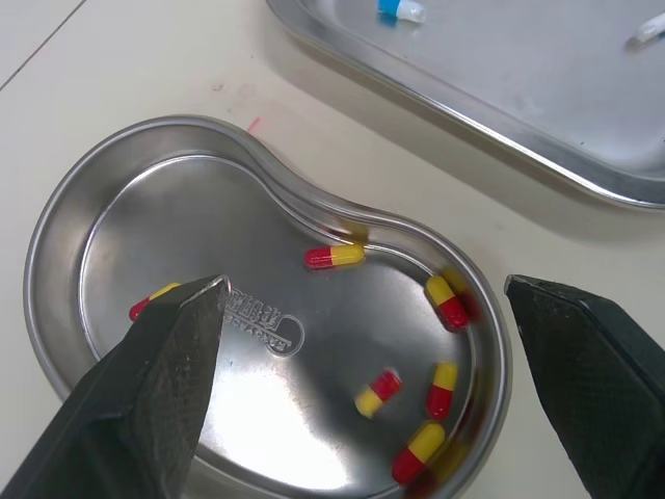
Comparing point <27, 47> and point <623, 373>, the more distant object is point <27, 47>.
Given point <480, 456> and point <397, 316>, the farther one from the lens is point <397, 316>.
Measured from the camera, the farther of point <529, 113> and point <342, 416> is point <529, 113>.
